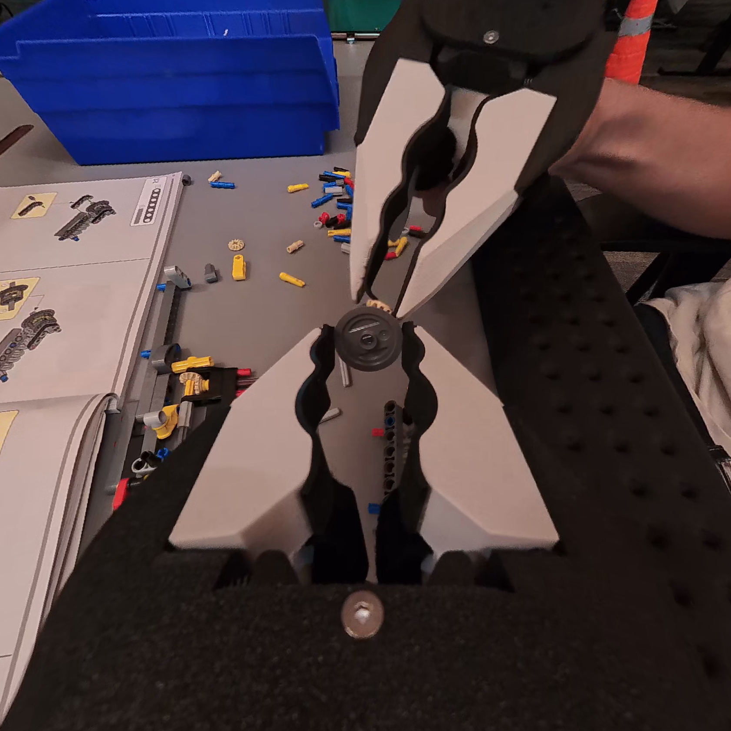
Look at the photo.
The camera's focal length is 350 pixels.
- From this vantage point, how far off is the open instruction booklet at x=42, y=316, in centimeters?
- ~25.1 cm
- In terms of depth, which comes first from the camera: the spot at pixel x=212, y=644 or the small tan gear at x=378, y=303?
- the spot at pixel x=212, y=644
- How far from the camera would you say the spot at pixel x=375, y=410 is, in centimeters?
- ~21.3 cm
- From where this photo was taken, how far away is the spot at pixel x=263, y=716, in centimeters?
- ~4.0 cm
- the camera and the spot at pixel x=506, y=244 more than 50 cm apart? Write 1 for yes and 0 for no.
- 0
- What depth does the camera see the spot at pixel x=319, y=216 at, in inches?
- ~12.5 in
